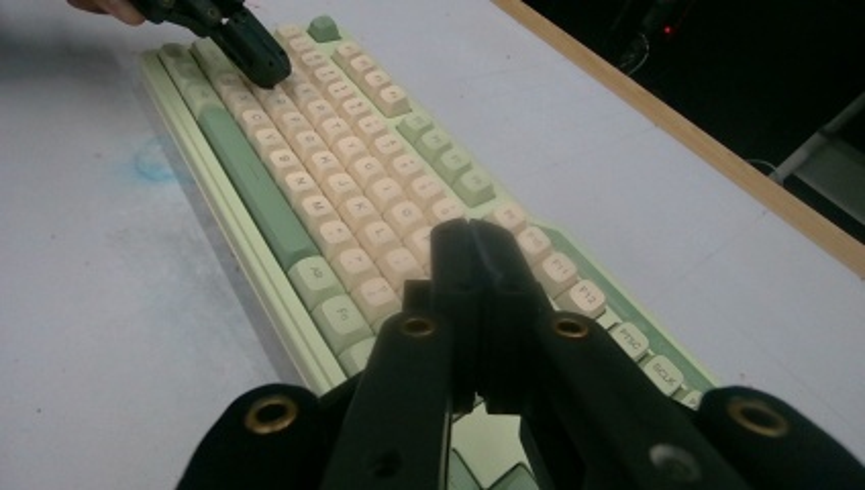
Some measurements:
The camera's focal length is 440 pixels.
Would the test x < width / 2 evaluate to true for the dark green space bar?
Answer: yes
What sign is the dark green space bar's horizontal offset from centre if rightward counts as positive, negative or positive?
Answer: negative
